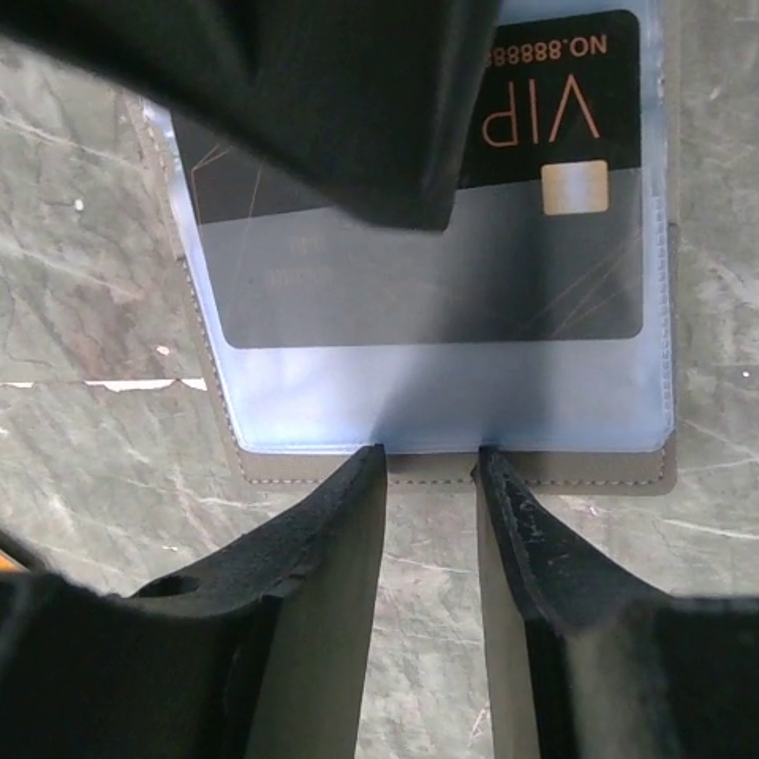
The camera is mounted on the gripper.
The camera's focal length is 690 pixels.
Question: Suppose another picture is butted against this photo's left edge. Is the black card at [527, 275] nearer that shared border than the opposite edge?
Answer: no

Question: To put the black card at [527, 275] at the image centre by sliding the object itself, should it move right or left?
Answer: left

